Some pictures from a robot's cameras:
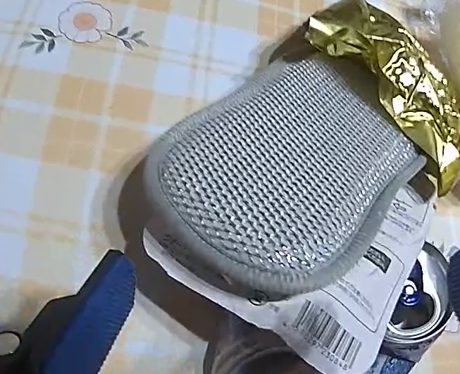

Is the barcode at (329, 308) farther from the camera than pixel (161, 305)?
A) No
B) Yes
A
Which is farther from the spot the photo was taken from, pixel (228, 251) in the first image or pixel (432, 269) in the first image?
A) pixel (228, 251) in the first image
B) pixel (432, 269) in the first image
B
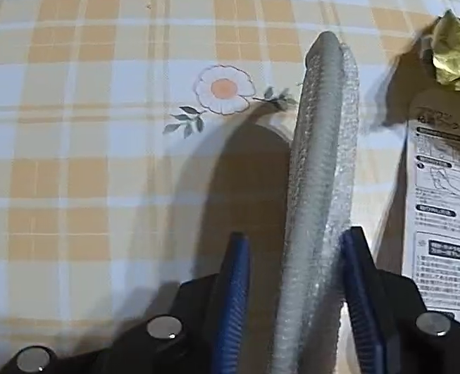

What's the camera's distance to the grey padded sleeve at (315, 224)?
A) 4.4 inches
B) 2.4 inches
A
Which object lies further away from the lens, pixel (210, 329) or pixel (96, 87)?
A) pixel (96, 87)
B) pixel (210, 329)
A
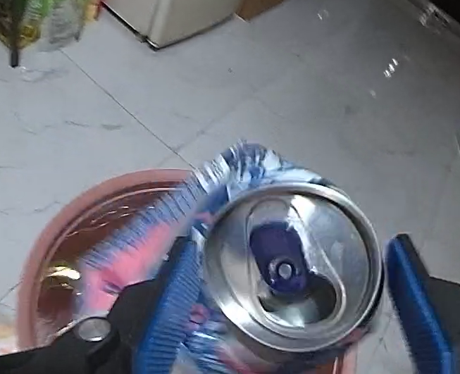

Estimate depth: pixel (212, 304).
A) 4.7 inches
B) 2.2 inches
A
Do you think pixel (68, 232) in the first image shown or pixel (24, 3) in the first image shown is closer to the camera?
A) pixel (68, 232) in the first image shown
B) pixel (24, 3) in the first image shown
A
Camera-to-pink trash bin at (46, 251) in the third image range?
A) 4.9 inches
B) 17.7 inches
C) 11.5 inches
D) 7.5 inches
C
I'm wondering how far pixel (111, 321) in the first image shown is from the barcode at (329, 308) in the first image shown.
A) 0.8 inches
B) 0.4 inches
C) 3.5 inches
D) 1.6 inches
C
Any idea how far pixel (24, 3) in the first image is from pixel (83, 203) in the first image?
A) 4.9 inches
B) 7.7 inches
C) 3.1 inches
A
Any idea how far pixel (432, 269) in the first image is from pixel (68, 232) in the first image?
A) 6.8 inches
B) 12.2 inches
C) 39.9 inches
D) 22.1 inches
A
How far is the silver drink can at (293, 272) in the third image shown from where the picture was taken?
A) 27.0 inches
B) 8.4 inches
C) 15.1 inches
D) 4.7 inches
D
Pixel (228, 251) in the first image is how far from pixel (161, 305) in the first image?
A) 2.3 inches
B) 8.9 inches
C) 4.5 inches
A
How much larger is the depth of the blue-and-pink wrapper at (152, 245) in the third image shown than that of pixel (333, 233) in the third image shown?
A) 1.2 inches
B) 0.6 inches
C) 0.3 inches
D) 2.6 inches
A
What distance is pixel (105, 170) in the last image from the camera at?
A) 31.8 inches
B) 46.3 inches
B
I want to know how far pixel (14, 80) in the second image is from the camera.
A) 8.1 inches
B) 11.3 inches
A
